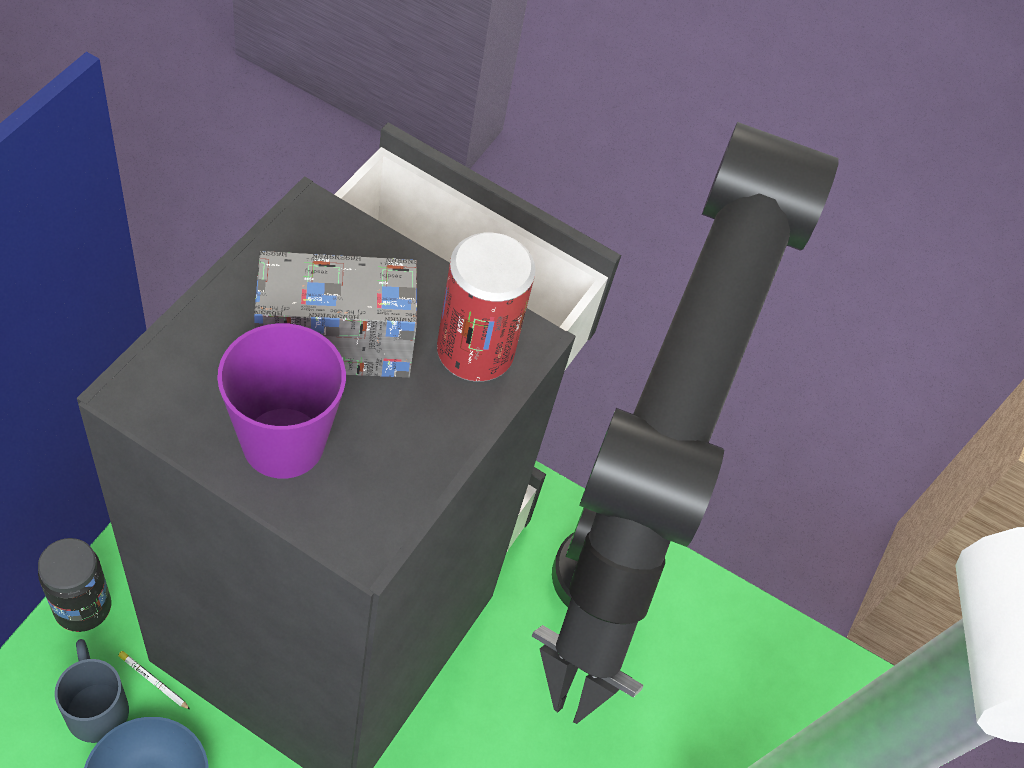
the can at column 484, row 305 camera distance: 0.97 m
z offset the spot at column 660, row 283 from the box at column 345, row 305: 1.93 m
depth of the cup at column 282, row 394: 1.01 m
depth reading for the spot at column 72, row 532: 2.17 m
the spot at column 1010, row 257 vs the spot at column 625, row 617 depth delta: 2.04 m
